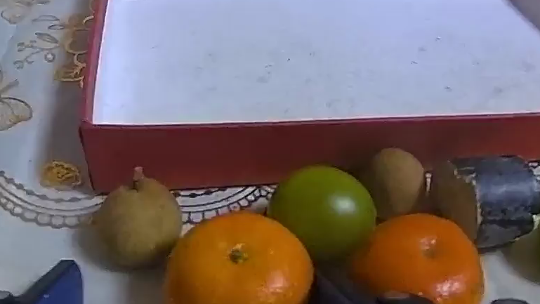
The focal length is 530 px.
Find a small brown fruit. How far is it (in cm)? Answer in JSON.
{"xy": [139, 220], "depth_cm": 16.9}
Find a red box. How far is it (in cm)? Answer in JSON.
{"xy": [240, 61], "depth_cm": 27.8}
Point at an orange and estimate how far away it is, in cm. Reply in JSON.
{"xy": [240, 274], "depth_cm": 12.9}
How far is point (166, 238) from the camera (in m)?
0.171
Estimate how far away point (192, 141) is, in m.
0.188
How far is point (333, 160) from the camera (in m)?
0.199
